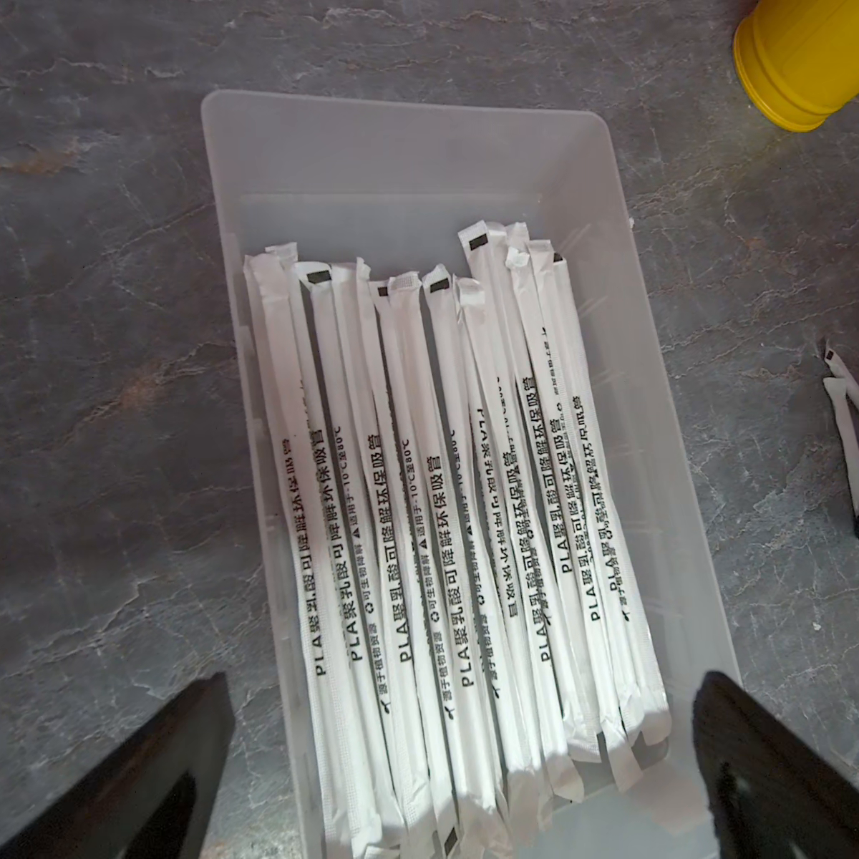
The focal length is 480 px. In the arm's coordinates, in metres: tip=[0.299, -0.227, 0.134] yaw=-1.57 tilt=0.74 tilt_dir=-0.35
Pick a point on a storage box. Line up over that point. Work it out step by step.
Storage box: pixel (365, 180)
Where the gripper would land: (375, 615)
Gap right in the image ~ -0.012 m
Gap up in the image ~ 0.188 m
Image right, in the arm's axes = (cos(yaw), sin(yaw)) = (cos(-1.57), sin(-1.57)) = (0.001, -1.000)
Image up, in the arm's axes = (-sin(yaw), cos(yaw)) = (1.000, 0.001)
Move = gap right * image right + gap up * image up = -0.012 * (0.001, -1.000) + 0.188 * (1.000, 0.001) = (0.188, 0.012) m
New position = tip + move = (0.299, -0.227) + (0.188, 0.012) = (0.487, -0.215) m
Distance to move = sqrt(0.188**2 + 0.012**2) = 0.188 m
Lined up to begin with (within 0.02 m)? 0.188 >= 0.02, so no
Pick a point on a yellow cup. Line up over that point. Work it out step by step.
Yellow cup: pixel (814, 49)
Where the gripper would land: (375, 615)
Gap right in the image ~ 0.265 m
Gap up in the image ~ 0.315 m
Image right, in the arm's axes = (cos(yaw), sin(yaw)) = (cos(-1.57), sin(-1.57)) = (0.001, -1.000)
Image up, in the arm's axes = (-sin(yaw), cos(yaw)) = (1.000, 0.001)
Move = gap right * image right + gap up * image up = 0.265 * (0.001, -1.000) + 0.315 * (1.000, 0.001) = (0.315, -0.265) m
New position = tip + move = (0.299, -0.227) + (0.315, -0.265) = (0.614, -0.492) m
Distance to move = sqrt(0.315**2 + (-0.265)**2) = 0.412 m
Lined up to begin with (within 0.02 m)? 0.412 >= 0.02, so no
